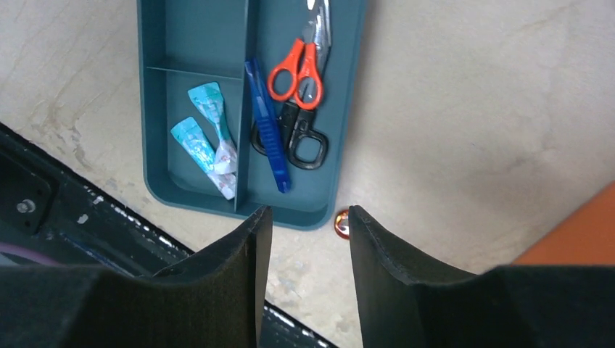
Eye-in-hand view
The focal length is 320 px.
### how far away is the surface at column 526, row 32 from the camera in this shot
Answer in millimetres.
The surface at column 526, row 32 sits about 211 millimetres away.

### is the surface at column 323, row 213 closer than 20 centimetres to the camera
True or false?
false

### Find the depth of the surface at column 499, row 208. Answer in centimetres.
Depth: 24.8 centimetres.

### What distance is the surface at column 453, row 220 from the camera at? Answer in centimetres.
It's roughly 25.7 centimetres from the lens.

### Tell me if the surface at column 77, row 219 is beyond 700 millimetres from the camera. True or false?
false

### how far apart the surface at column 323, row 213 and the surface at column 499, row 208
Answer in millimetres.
I'd say 139 millimetres.

